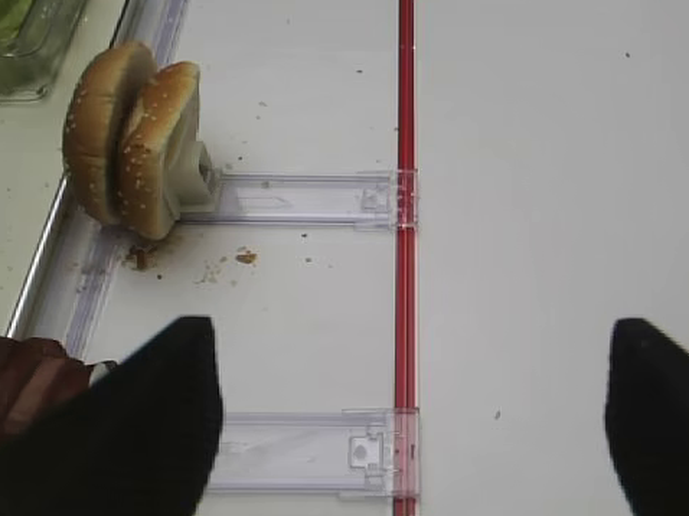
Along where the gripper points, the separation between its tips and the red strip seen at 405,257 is 9.7 in.
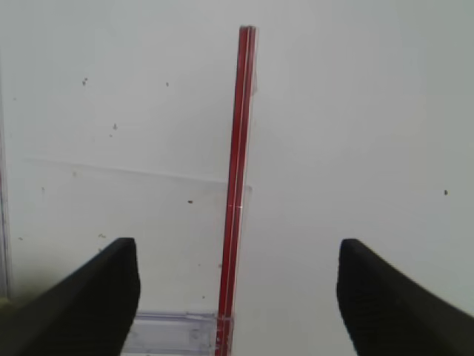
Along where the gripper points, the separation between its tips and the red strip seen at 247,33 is 5.9 in.
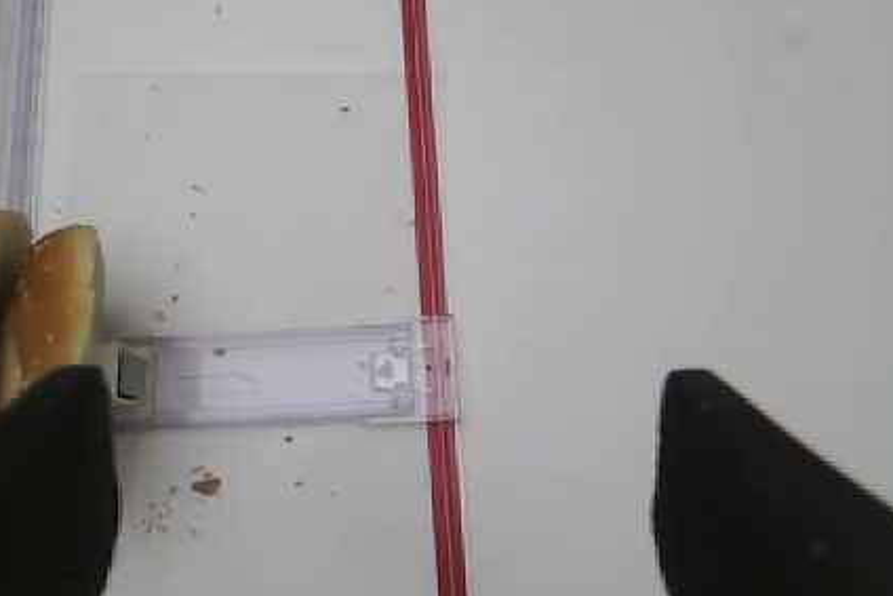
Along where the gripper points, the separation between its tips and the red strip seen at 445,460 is 8.3 in.
